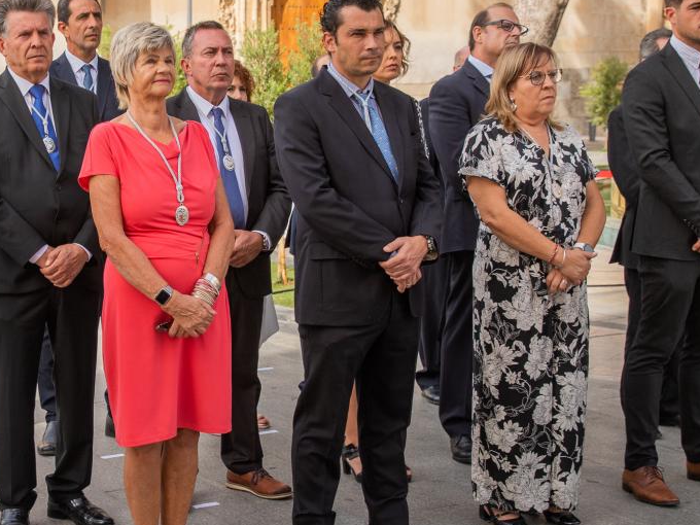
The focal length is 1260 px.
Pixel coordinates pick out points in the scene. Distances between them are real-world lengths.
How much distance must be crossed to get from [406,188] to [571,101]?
2910 centimetres

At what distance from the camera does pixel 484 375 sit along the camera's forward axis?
5.30 metres

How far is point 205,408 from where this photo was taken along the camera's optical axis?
4.33m

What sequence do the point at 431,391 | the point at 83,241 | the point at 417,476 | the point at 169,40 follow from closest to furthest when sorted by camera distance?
1. the point at 169,40
2. the point at 83,241
3. the point at 417,476
4. the point at 431,391

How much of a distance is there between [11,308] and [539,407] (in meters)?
2.17

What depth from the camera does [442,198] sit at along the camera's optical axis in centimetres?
496

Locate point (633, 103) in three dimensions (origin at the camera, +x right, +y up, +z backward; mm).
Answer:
(1239, 704, -5757)

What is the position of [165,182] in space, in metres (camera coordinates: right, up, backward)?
(-0.63, 0.27, -4.31)

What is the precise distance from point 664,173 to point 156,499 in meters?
2.65

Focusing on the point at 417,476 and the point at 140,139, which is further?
the point at 417,476

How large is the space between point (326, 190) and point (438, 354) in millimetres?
2860

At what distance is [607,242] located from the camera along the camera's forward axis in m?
15.1

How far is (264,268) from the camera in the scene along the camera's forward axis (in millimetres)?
5897

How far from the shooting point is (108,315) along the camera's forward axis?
434cm

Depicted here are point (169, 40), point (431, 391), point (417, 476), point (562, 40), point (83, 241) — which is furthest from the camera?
point (562, 40)

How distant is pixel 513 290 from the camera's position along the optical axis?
5201mm

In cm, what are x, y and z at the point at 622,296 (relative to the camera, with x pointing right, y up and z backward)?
(242, -31, -1174)

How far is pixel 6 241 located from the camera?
493cm

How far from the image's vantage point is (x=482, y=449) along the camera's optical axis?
5.29 metres

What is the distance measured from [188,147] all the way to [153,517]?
1.30 m

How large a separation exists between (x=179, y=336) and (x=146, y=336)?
0.37ft
